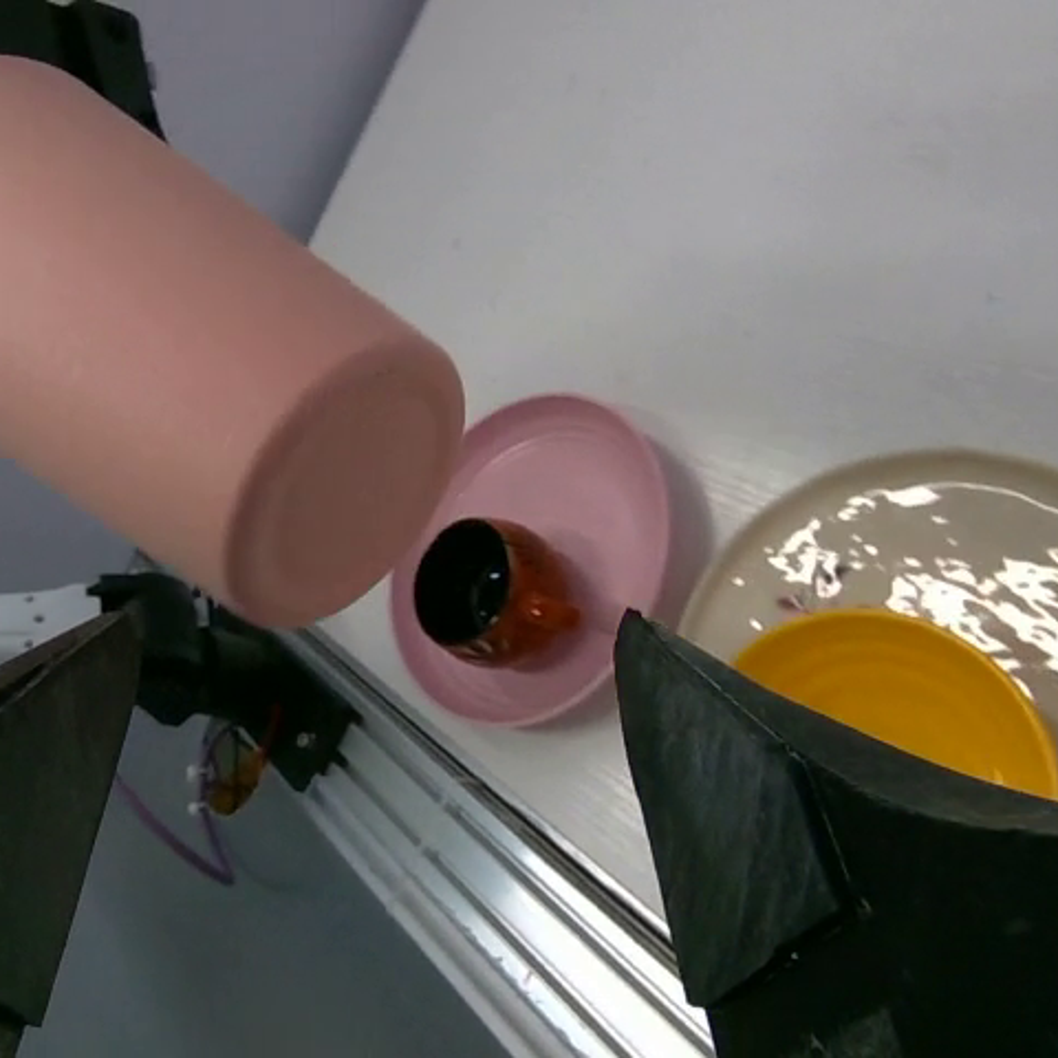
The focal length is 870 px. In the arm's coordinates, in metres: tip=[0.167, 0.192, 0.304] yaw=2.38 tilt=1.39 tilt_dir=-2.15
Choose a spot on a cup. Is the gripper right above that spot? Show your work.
Cup: at (490, 585)
Spot straight below the gripper: (936, 800)
Gap right in the picture ≈ -0.180 m
Gap up in the picture ≈ 0.125 m
Picture right, in the arm's axes = (cos(yaw), sin(yaw)) = (cos(2.38), sin(2.38)) = (-0.724, 0.690)
Picture up, in the arm's axes = (-sin(yaw), cos(yaw)) = (-0.690, -0.724)
Move = gap right · picture right + gap up · picture up = -0.180 · (-0.724, 0.690) + 0.125 · (-0.690, -0.724) = (0.044, -0.215) m
Goal = tip + move = (0.167, 0.192) + (0.044, -0.215) = (0.211, -0.023) m
Length of the move = √(0.044² + (-0.215)²) = 0.219 m
Lined up (within 0.02 m)? 0.219 ≥ 0.02, so no
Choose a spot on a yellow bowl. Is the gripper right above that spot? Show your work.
Yellow bowl: at (887, 673)
Spot straight below the gripper: (936, 800)
Gap right in the picture ≈ 0.003 m
Gap up in the picture ≈ 0.043 m
Picture right, in the arm's axes = (cos(yaw), sin(yaw)) = (cos(2.38), sin(2.38)) = (-0.724, 0.690)
Picture up, in the arm's axes = (-sin(yaw), cos(yaw)) = (-0.690, -0.724)
Move = gap right · picture right + gap up · picture up = 0.003 · (-0.724, 0.690) + 0.043 · (-0.690, -0.724) = (-0.032, -0.029) m
Goal = tip + move = (0.167, 0.192) + (-0.032, -0.029) = (0.135, 0.163) m
Length of the move = √((-0.032)² + (-0.029)²) = 0.043 m
Lined up (within 0.02 m)? 0.043 ≥ 0.02, so no
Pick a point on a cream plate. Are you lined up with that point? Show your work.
Cream plate: at (970, 541)
Spot straight below the gripper: (936, 800)
Gap right in the picture ≈ 0.036 m
Gap up in the picture ≈ 0.098 m
Picture right, in the arm's axes = (cos(yaw), sin(yaw)) = (cos(2.38), sin(2.38)) = (-0.724, 0.690)
Picture up, in the arm's axes = (-sin(yaw), cos(yaw)) = (-0.690, -0.724)
Move = gap right · picture right + gap up · picture up = 0.036 · (-0.724, 0.690) + 0.098 · (-0.690, -0.724) = (-0.094, -0.046) m
Goal = tip + move = (0.167, 0.192) + (-0.094, -0.046) = (0.073, 0.146) m
Length of the move = √((-0.094)² + (-0.046)²) = 0.105 m
Lined up (within 0.02 m)? 0.105 ≥ 0.02, so no
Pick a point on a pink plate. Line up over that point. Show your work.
Pink plate: at (554, 463)
Spot straight below the gripper: (936, 800)
Gap right in the picture ≈ -0.163 m
Gap up in the picture ≈ 0.212 m
Picture right, in the arm's axes = (cos(yaw), sin(yaw)) = (cos(2.38), sin(2.38)) = (-0.724, 0.690)
Picture up, in the arm's axes = (-sin(yaw), cos(yaw)) = (-0.690, -0.724)
Move = gap right · picture right + gap up · picture up = -0.163 · (-0.724, 0.690) + 0.212 · (-0.690, -0.724) = (-0.028, -0.266) m
Goal = tip + move = (0.167, 0.192) + (-0.028, -0.266) = (0.139, -0.074) m
Length of the move = √((-0.028)² + (-0.266)²) = 0.267 m
Already lined up (within 0.02 m)? 0.267 ≥ 0.02, so no
